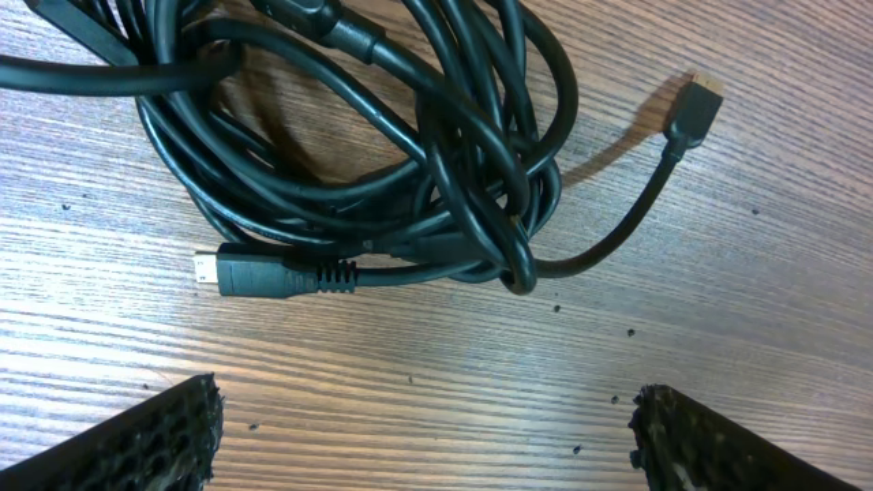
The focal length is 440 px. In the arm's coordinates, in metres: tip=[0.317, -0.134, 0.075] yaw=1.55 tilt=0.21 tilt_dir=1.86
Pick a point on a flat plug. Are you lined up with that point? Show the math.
Flat plug: pixel (257, 274)
Spot straight below the gripper: (391, 248)
Error right in the picture ≈ -0.041 m
Error up in the picture ≈ 0.013 m, ignoring height (the point only appears below the landing spot because of the viewpoint)
Picture right, in the arm's axes = (cos(yaw), sin(yaw)) = (cos(1.55), sin(1.55)) = (0.021, 1.000)
Picture up, in the arm's axes = (-sin(yaw), cos(yaw)) = (-1.000, 0.021)
Move = error right × picture right + error up × picture up = -0.041 × (0.021, 1.000) + 0.013 × (-1.000, 0.021) = (-0.014, -0.041) m
New position = tip + move = (0.317, -0.134) + (-0.014, -0.041) = (0.303, -0.175) m
Distance to move = √((-0.014)² + (-0.041)²) = 0.043 m
Lined up (within 0.02 m)? 0.043 ≥ 0.02, so no
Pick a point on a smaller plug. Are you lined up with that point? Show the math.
Smaller plug: pixel (693, 111)
Spot straight below the gripper: (391, 248)
Error right in the picture ≈ 0.114 m
Error up in the picture ≈ 0.052 m
Picture right, in the arm's axes = (cos(yaw), sin(yaw)) = (cos(1.55), sin(1.55)) = (0.021, 1.000)
Picture up, in the arm's axes = (-sin(yaw), cos(yaw)) = (-1.000, 0.021)
Move = error right × picture right + error up × picture up = 0.114 × (0.021, 1.000) + 0.052 × (-1.000, 0.021) = (-0.050, 0.115) m
New position = tip + move = (0.317, -0.134) + (-0.050, 0.115) = (0.267, -0.019) m
Distance to move = √((-0.050)² + 0.115²) = 0.125 m
Lined up (within 0.02 m)? 0.125 ≥ 0.02, so no
